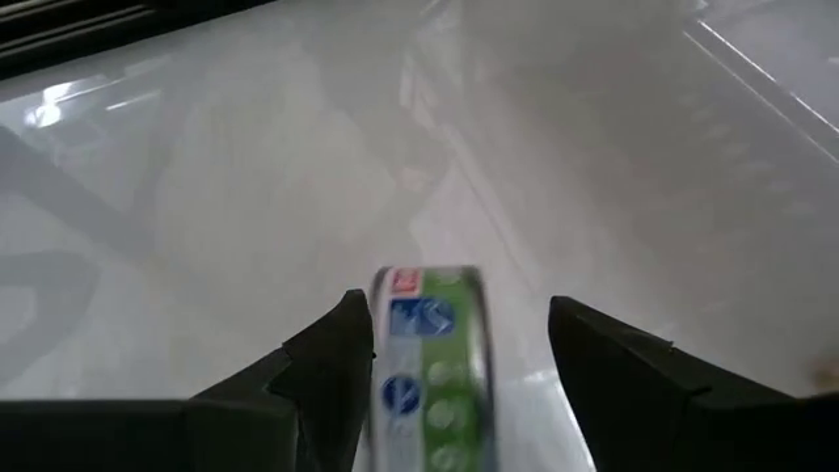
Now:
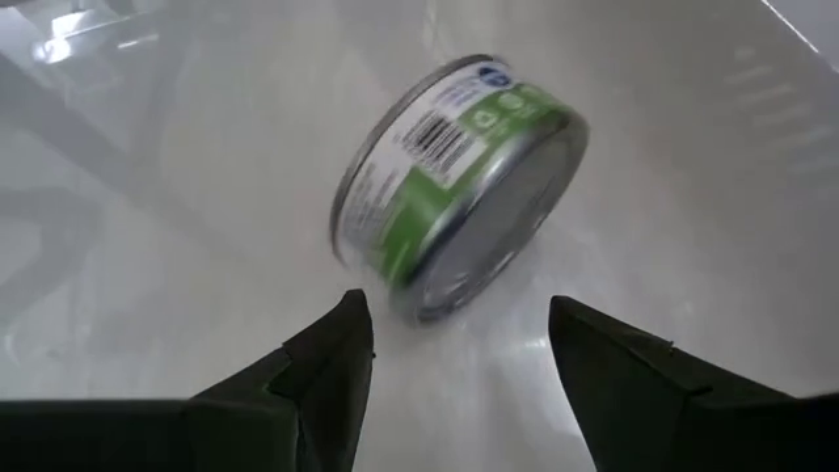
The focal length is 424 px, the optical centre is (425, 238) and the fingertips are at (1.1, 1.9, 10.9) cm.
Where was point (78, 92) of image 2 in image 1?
[67, 153]
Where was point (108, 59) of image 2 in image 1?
[98, 122]
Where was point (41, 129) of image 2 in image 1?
[35, 189]
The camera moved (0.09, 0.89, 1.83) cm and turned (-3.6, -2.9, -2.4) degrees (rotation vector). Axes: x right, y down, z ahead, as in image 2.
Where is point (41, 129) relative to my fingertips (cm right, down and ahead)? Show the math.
Same point in image 1: (35, 189)
Lens distortion: small
With the camera's turn undone = (35, 189) rotated by (3.6, 2.9, 2.4) degrees = (72, 149)
Disparity in x = 72 - 41 = 31 px
Pixels from centre = 72 - 425 = -353 px
Depth = (focal length * move right - pixels from centre * move ahead) / disparity = (424 * 0.09 - (-353) * 1.83) / 31 = (38.16 - (-645.99)) / 31 = 684.15 / 31 = 22.1 cm
Right of the camera ≈ -20.3 cm
Down from the camera ≈ -5.8 cm
Offset = (right, down, depth) - fingertips = (-20.3, -5.8, 22.1) - (1.1, 1.9, 10.9) = (-21.4, -7.7, 11.2) cm
If I closed now, would that point be between the fingertips? no
